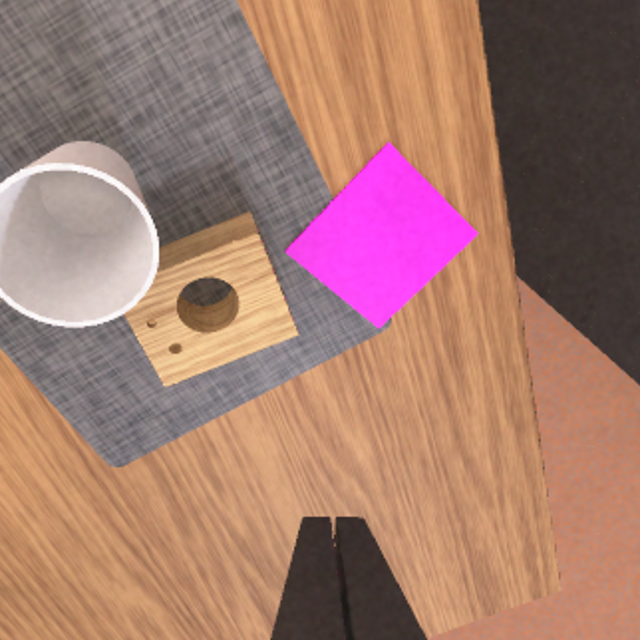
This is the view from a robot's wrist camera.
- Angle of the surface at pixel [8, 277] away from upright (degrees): 9
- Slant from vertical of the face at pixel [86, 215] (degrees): 90
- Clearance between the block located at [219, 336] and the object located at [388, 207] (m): 0.01
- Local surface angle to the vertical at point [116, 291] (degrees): 8
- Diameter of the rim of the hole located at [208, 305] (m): 0.04
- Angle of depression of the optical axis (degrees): 58
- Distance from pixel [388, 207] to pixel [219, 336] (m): 0.14
